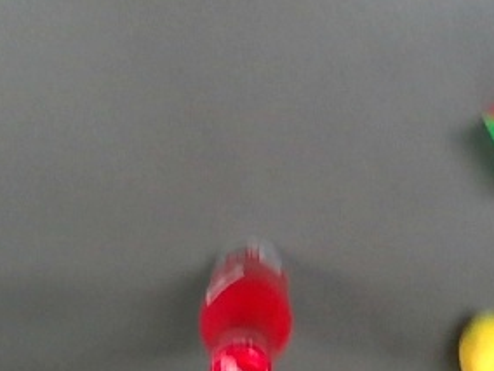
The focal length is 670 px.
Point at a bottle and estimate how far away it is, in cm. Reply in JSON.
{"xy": [246, 309], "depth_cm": 35.6}
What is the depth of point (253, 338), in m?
0.326
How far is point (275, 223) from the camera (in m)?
0.478
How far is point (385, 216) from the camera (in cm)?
47.7
